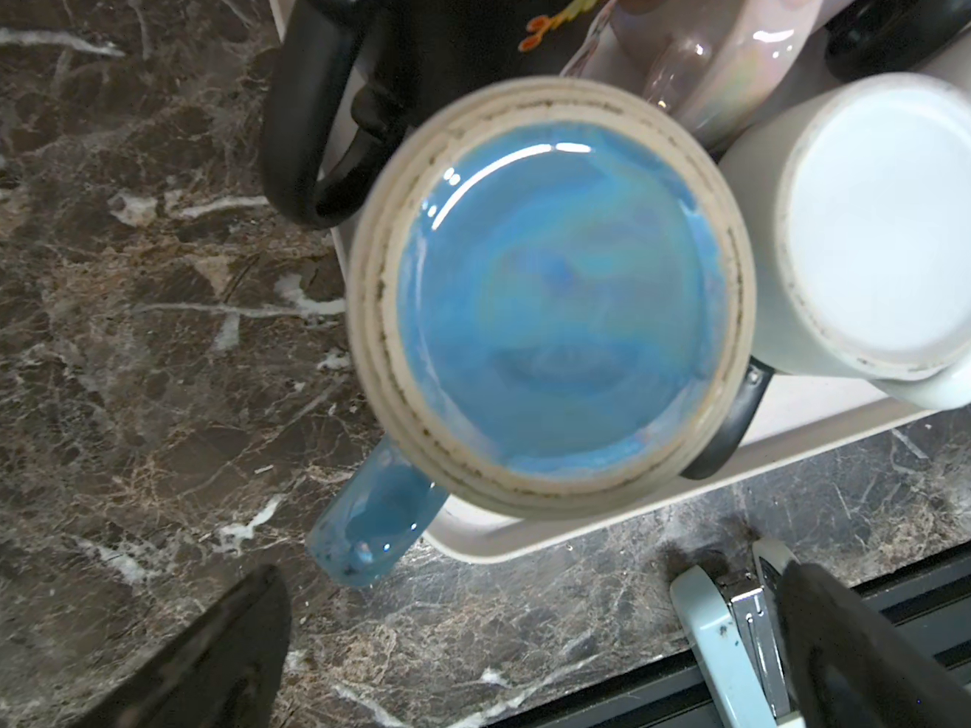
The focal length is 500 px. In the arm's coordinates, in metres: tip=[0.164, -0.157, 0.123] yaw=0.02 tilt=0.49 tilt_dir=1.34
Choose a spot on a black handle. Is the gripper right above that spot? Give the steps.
Black handle: at (902, 21)
Where the gripper would land: (494, 446)
Gap right in the image ≈ 0.129 m
Gap up in the image ≈ 0.139 m
Image right, in the arm's axes = (cos(yaw), sin(yaw)) = (cos(0.02), sin(0.02)) = (1.000, 0.020)
Image up, in the arm's axes = (-sin(yaw), cos(yaw)) = (-0.020, 1.000)
Move = gap right × image right + gap up × image up = 0.129 × (1.000, 0.020) + 0.139 × (-0.020, 1.000) = (0.126, 0.142) m
Goal = tip + move = (0.164, -0.157) + (0.126, 0.142) = (0.290, -0.015) m
Length of the move = √(0.126² + 0.142²) = 0.190 m
Lined up (within 0.02 m)? 0.190 ≥ 0.02, so no
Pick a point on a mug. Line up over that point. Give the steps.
Mug: at (548, 316)
Where the gripper would land: (494, 446)
Gap right in the image ≈ 0.004 m
Gap up in the image ≈ 0.051 m
Image right, in the arm's axes = (cos(yaw), sin(yaw)) = (cos(0.02), sin(0.02)) = (1.000, 0.020)
Image up, in the arm's axes = (-sin(yaw), cos(yaw)) = (-0.020, 1.000)
Move = gap right × image right + gap up × image up = 0.004 × (1.000, 0.020) + 0.051 × (-0.020, 1.000) = (0.003, 0.051) m
Goal = tip + move = (0.164, -0.157) + (0.003, 0.051) = (0.167, -0.106) m
Length of the move = √(0.003² + 0.051²) = 0.051 m
Lined up before the move (within 0.02 m)? 0.051 ≥ 0.02, so no
